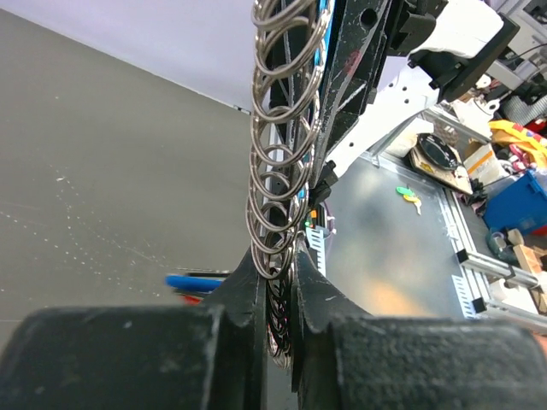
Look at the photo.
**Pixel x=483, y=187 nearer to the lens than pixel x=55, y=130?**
no

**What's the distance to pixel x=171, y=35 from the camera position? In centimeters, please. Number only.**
68

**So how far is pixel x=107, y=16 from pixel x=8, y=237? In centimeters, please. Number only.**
49

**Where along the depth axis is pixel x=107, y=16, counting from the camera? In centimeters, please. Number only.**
66

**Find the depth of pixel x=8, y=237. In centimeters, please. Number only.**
40

